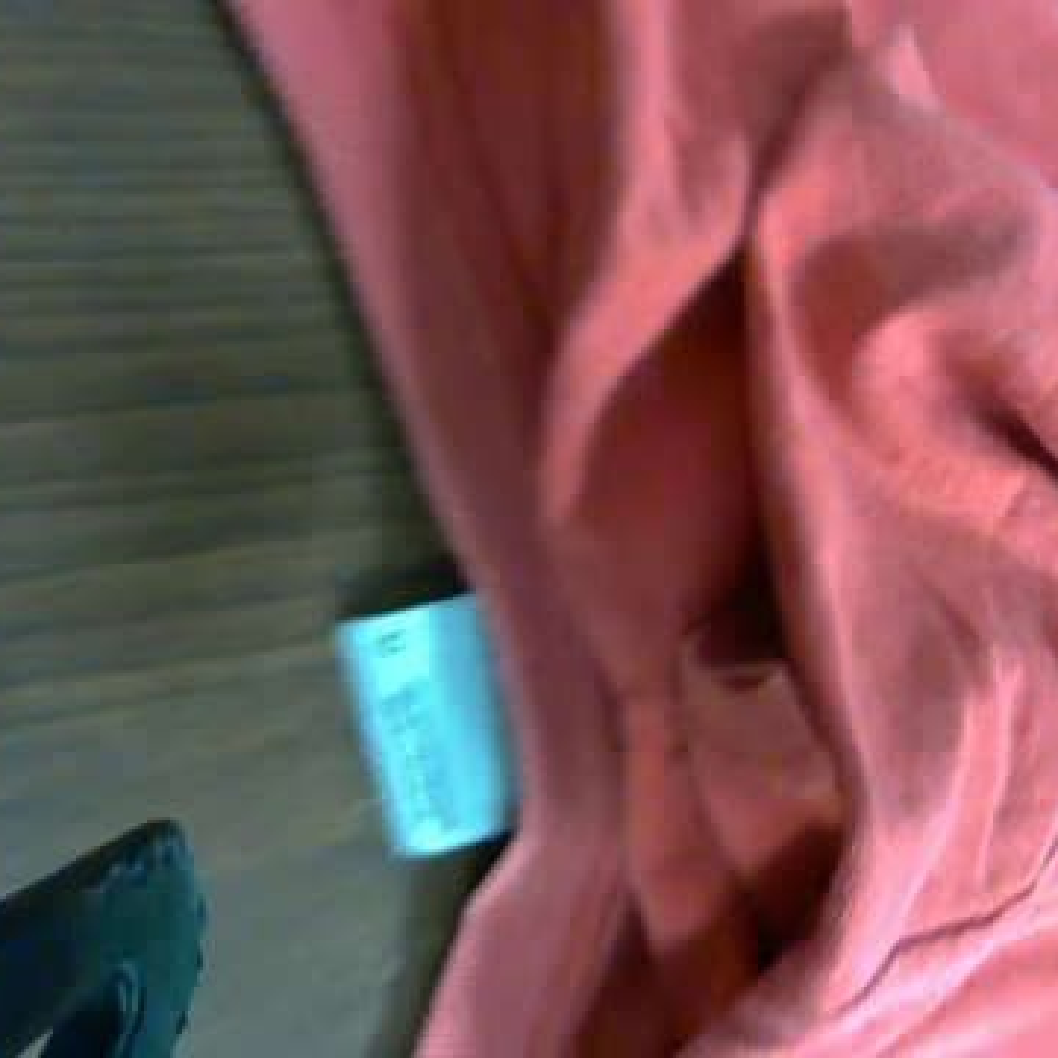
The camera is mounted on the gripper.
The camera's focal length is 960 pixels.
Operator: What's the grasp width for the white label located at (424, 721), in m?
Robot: 0.018 meters.
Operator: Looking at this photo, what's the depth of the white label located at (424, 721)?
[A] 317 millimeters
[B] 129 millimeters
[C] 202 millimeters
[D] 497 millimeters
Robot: B
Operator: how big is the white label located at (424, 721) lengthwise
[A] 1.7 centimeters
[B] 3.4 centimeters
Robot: B
